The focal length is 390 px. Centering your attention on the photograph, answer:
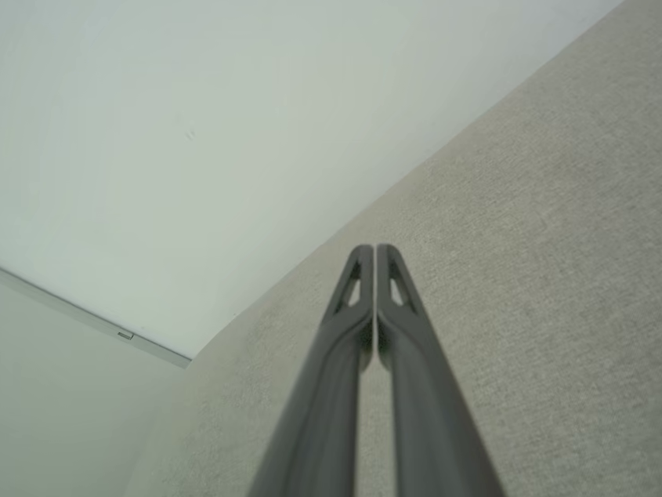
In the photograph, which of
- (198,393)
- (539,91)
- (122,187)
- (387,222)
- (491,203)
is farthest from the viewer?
(122,187)

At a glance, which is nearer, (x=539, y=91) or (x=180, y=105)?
(x=539, y=91)

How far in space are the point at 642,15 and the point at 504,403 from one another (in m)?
0.35

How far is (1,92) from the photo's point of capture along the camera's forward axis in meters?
0.72

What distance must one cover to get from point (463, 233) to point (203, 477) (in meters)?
0.37

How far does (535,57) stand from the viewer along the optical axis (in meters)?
0.53

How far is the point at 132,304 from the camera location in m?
1.06

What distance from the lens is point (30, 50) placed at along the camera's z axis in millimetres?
666

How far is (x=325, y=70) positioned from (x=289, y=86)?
0.07m

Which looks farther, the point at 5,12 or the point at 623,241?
the point at 5,12

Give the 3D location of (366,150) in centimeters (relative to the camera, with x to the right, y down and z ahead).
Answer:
(6.2, -17.2, 66.1)

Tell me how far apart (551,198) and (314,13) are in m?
0.47

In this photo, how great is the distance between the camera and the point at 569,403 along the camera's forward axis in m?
0.17

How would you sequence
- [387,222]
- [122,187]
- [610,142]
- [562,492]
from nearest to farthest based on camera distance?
[562,492], [610,142], [387,222], [122,187]

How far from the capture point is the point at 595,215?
212mm

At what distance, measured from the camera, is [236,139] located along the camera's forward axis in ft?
2.28

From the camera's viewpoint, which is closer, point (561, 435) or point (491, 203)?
point (561, 435)

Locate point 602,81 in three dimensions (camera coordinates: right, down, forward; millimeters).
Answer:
(217, -134, 276)

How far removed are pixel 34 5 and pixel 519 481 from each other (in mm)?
874

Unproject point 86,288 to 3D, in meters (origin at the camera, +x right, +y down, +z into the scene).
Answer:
(-0.630, 0.103, 1.047)

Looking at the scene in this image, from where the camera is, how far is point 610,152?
0.23 meters

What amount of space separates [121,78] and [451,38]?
0.55 m

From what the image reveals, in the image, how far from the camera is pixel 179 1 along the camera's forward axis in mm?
576
